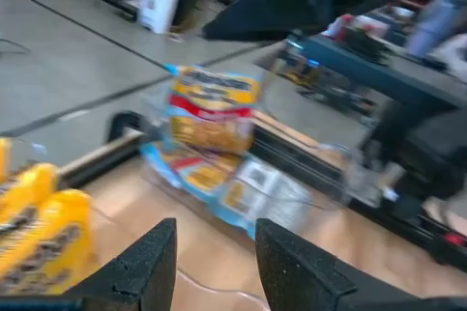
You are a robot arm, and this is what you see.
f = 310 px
1. How wide must the gripper open to fit around the Maruchan beef noodle packet? Use cm. Number only.
11.6
